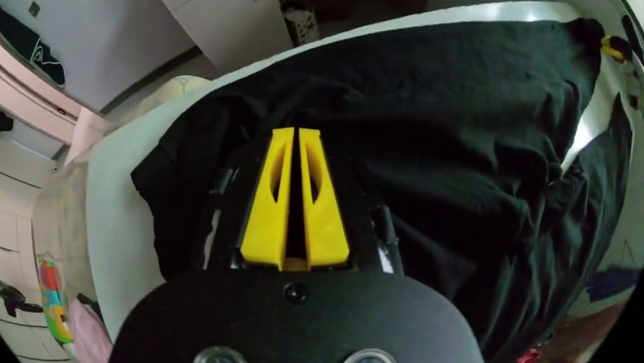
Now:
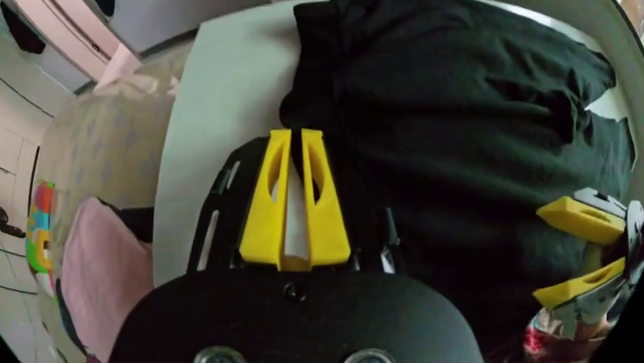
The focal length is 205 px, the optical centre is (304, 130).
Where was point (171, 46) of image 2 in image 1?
[129, 97]
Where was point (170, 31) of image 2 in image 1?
[121, 84]
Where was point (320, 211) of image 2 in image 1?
moved
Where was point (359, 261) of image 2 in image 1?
on the gripper
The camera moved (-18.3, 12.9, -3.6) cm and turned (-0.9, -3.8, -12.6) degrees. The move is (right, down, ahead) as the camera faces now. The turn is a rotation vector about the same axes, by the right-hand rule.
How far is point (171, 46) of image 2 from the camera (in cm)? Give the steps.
Same point in image 1: (129, 97)
Lens distortion: too large to triangulate
Depth by eye ≈ 161.0 cm
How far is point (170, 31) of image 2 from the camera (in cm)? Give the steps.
Same point in image 1: (121, 84)
Lens distortion: too large to triangulate
Depth by eye ≈ 146.3 cm
